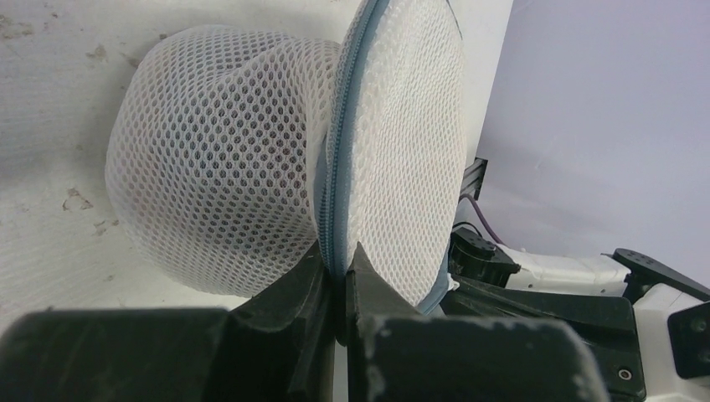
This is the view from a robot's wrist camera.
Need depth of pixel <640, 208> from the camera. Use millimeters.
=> Roughly 601 millimeters from the viewpoint.
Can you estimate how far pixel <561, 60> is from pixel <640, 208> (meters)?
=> Estimated: 0.280 meters.
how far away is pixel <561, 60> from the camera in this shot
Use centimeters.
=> The camera is 59.9 centimeters from pixel <561, 60>.
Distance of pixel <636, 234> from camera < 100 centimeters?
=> Yep
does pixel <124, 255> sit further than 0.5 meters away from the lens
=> Nope
